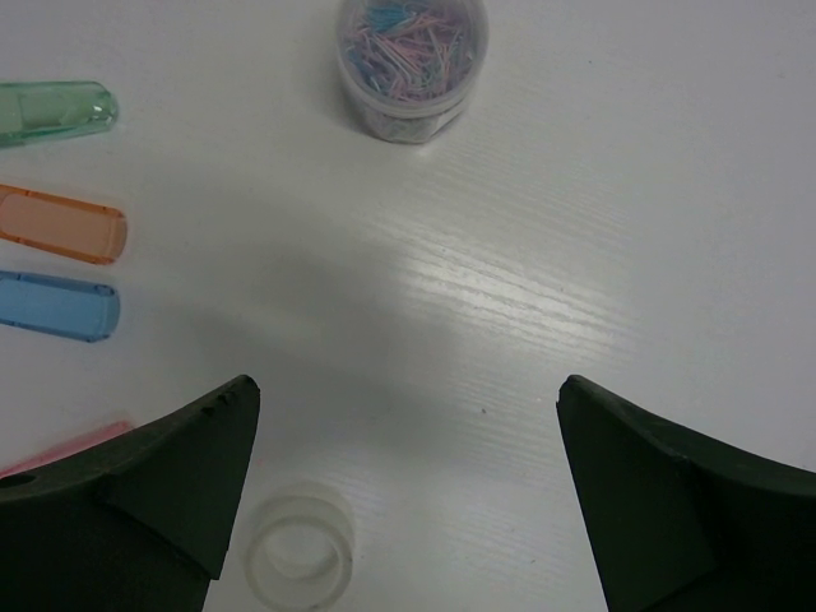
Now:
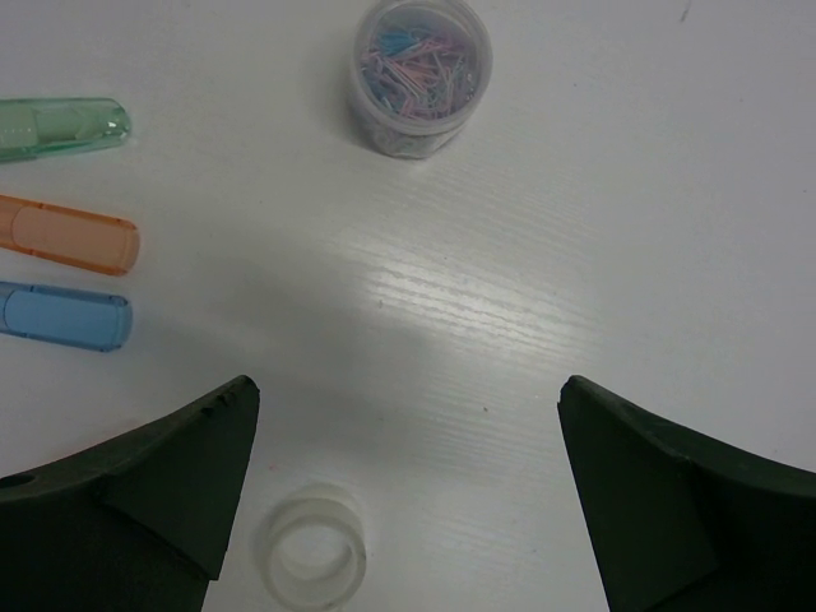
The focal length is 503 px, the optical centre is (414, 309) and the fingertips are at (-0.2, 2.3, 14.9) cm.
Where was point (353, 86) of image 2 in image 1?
[339, 65]
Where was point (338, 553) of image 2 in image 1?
[325, 553]
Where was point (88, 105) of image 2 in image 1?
[73, 88]
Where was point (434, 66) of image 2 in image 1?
[429, 43]
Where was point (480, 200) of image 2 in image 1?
[482, 188]
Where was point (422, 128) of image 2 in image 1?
[413, 110]
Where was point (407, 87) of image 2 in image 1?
[398, 66]
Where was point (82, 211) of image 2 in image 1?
[68, 198]
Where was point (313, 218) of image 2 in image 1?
[305, 207]
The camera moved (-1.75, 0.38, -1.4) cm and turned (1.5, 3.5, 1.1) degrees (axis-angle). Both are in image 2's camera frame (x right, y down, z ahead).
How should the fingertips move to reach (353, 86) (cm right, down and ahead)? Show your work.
Same point in image 1: (339, 65)
Lens distortion: small
Corrected for the turn = (339, 65) rotated by (-1.5, -3.5, -1.1) degrees = (304, 80)
Parallax in x = 304 - 353 = -49 px
Pixels from centre = 304 - 414 = -110 px
Depth = (focal length * move right - pixels from centre * move ahead) / parallax = (503 * (-1.75) - (-110) * (-1.4)) / (-49) = (-880.25 - 154) / (-49) = -1034.25 / (-49) = 21.1 cm
Right of the camera = (x - centre x) * depth / focal length = (353 - 414) * 21.1 / 503 = -2.6 cm
Down from the camera = (y - centre y) * depth / focal length = (86 - 309) * 21.1 / 503 = -9.4 cm
From the fingertips = (right, down, depth) - fingertips = (-2.6, -9.4, 21.1) - (-0.2, 2.3, 14.9) = (-2.4, -11.7, 6.2) cm
Would closing now pinch that exact spot? no
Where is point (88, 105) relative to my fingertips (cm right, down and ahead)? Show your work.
Same point in image 1: (73, 88)
Lens distortion: small
Corrected for the turn = (73, 88) rotated by (-1.5, -3.5, -1.1) degrees = (26, 101)
Parallax in x = 26 - 88 = -62 px
Pixels from centre = 26 - 414 = -388 px
Depth = (focal length * move right - pixels from centre * move ahead) / parallax = (503 * (-1.75) - (-388) * (-1.4)) / (-62) = (-880.25 - 543.2) / (-62) = -1423.45 / (-62) = 23.0 cm
Right of the camera ~ -15.1 cm
Down from the camera ~ -9.4 cm
From the fingertips = (right, down, depth) - fingertips = (-15.1, -9.4, 23.0) - (-0.2, 2.3, 14.9) = (-14.9, -11.7, 8.1) cm
Would closing now pinch that exact spot? no
